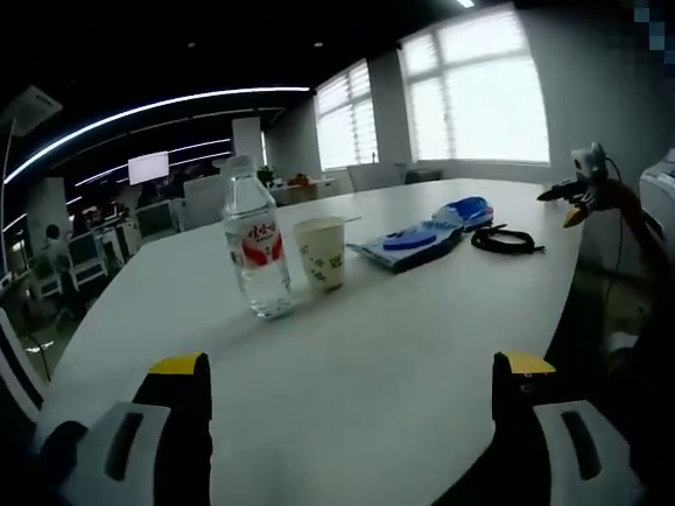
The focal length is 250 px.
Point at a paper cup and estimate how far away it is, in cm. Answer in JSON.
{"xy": [323, 252], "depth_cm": 29.4}
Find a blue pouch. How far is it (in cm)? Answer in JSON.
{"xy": [470, 210], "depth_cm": 53.7}
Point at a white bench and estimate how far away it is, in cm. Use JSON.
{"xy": [373, 355], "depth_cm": 19.4}
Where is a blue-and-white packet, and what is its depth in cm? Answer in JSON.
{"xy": [406, 243], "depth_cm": 40.2}
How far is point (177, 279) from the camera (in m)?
0.382
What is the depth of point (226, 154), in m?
5.337
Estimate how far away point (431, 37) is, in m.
2.175
